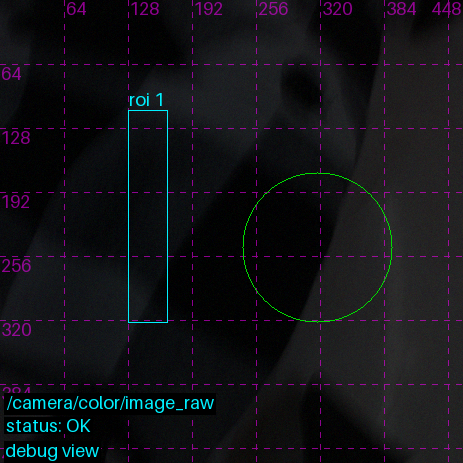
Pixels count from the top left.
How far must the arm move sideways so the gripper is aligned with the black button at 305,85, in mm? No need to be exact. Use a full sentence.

Measured sideways from the fingers, the position of the black button at 305,85 is 25 millimetres right.

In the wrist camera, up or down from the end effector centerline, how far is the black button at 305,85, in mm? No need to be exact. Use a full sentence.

The gripper's vertical error to the black button at 305,85, expressed in its own frame, is 86 millimetres up.

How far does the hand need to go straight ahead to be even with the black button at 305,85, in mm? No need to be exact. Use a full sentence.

Looking down the gripper's axis, the fingertips are behind the black button at 305,85 by 21 millimetres.

